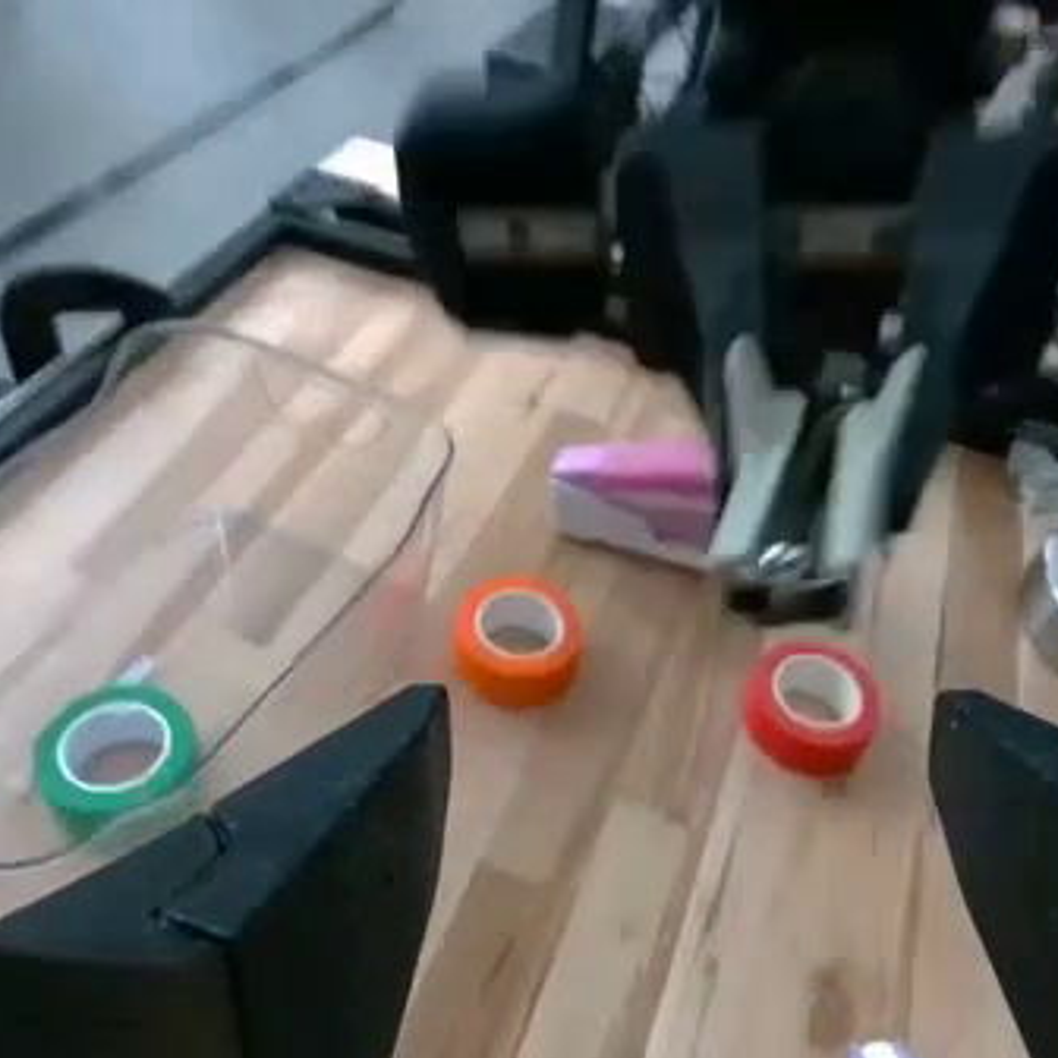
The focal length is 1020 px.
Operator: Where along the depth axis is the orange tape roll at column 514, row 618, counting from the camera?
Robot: Seen from the camera, the orange tape roll at column 514, row 618 lies at a depth of 0.496 metres.
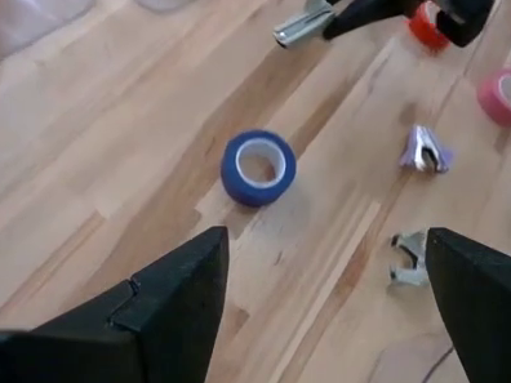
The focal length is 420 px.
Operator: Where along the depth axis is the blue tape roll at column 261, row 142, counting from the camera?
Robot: Seen from the camera, the blue tape roll at column 261, row 142 lies at a depth of 0.353 metres.
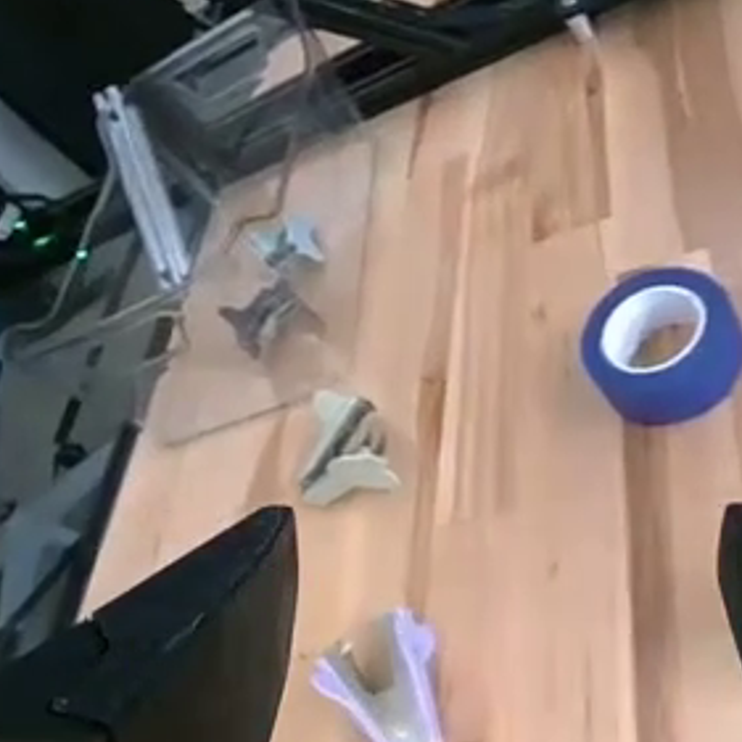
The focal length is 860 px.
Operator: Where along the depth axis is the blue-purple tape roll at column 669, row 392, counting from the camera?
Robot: Seen from the camera, the blue-purple tape roll at column 669, row 392 lies at a depth of 0.329 metres.
